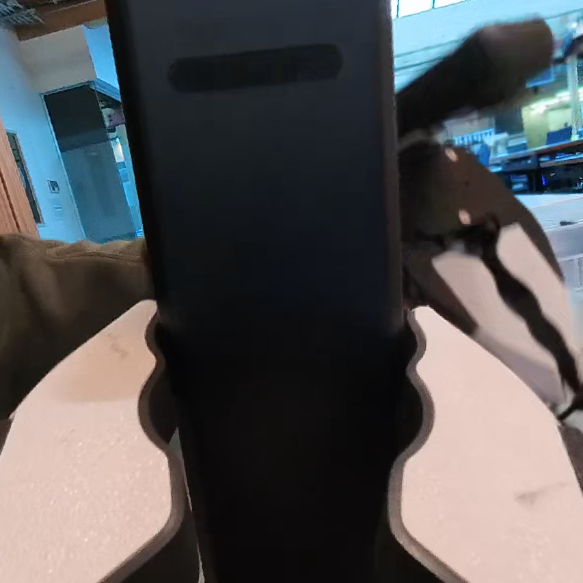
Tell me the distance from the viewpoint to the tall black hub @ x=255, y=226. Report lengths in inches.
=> Looks like 4 in.
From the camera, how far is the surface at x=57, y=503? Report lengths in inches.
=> The depth is 3 in.
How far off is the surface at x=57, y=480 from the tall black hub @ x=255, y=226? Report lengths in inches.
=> The distance is about 2 in.
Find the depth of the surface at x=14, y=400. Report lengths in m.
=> 0.39 m from the camera.
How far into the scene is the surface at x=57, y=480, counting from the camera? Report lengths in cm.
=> I'd say 8 cm.
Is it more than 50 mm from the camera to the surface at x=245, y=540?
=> Yes.
